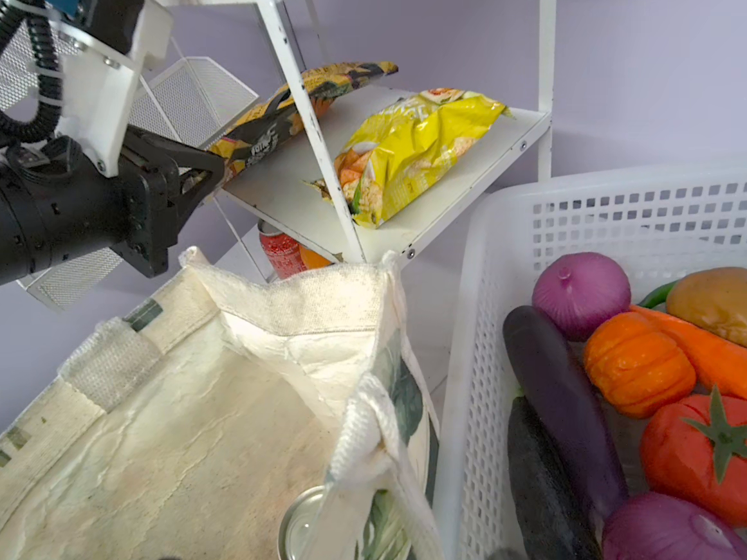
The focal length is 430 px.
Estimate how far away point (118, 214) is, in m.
0.257
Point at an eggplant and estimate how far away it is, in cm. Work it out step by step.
Location: (560, 544)
Opposite edges: (517, 518), (573, 494)
Apparent span = √((573 − 517)² + (518 − 494)²) = 61 px
Real span ≈ 3.9 cm
Depth = focal length × real span ÷ apparent span = 430 × 3.9 ÷ 61 = 27.5 cm
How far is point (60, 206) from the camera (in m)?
0.231
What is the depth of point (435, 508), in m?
0.252
